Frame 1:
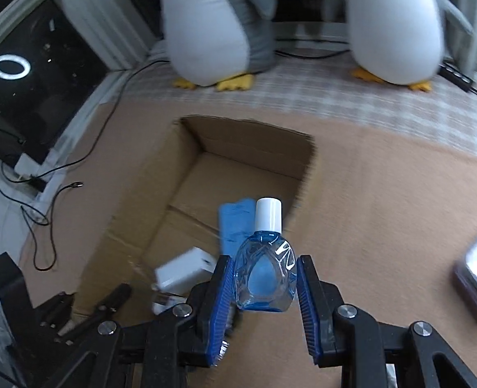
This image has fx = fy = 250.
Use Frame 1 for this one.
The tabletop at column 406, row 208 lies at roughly 193 millimeters from the camera.
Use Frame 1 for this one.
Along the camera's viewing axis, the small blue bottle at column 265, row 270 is 112 millimeters out.
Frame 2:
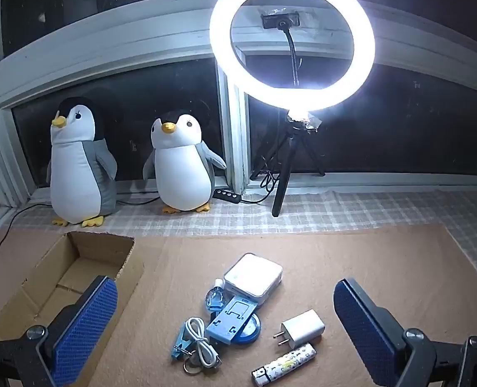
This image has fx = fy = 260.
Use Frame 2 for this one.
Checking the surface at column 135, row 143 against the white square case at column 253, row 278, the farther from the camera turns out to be the surface at column 135, row 143.
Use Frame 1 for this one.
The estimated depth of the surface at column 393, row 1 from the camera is 162 millimeters.
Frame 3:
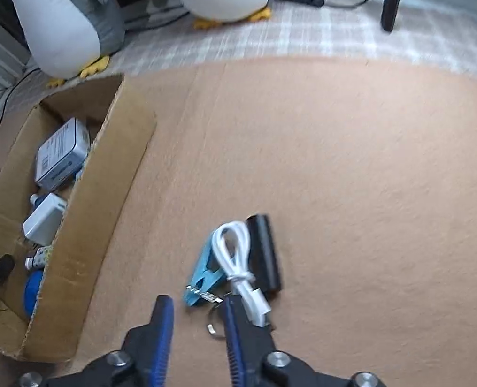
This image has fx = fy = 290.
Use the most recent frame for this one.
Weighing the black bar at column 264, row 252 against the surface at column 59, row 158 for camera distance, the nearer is the black bar at column 264, row 252.
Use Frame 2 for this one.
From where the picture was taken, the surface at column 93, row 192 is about 515 millimeters away.
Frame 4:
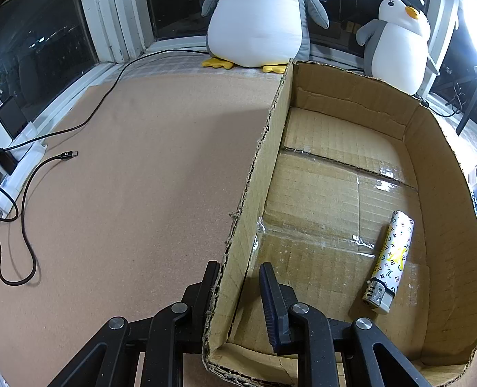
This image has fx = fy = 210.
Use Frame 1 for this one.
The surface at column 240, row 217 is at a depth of 240 millimeters.
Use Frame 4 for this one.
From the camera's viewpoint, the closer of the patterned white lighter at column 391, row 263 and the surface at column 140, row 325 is the surface at column 140, row 325.
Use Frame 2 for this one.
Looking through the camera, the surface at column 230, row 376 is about 251 millimeters away.
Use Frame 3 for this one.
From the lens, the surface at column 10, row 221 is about 269 millimeters away.
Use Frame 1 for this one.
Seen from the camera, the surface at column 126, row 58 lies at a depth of 555 millimeters.
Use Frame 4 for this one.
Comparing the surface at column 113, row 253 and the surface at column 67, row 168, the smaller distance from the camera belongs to the surface at column 113, row 253.
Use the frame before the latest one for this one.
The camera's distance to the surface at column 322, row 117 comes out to 234 millimeters.
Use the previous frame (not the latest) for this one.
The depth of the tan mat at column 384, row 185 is 195 millimeters.
